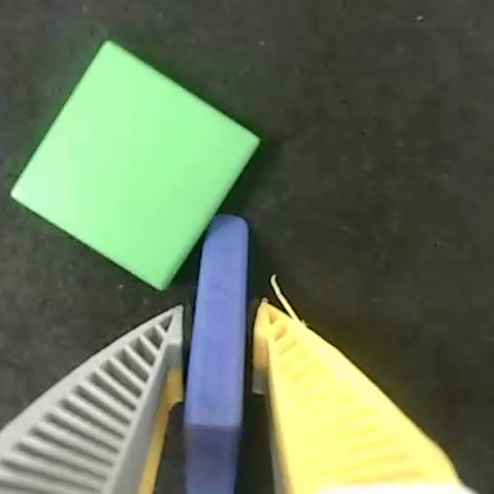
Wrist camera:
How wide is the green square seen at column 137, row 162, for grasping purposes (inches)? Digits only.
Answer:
1.3
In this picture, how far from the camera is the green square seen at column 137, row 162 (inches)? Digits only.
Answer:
4.2
